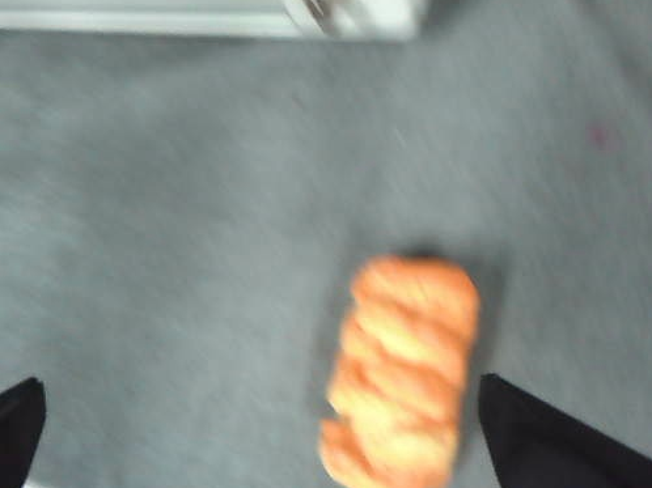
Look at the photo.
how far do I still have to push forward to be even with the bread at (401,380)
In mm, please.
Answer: The bread at (401,380): 118 millimeters.
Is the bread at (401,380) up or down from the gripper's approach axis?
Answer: Go down.
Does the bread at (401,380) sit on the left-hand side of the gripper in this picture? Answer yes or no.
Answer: No
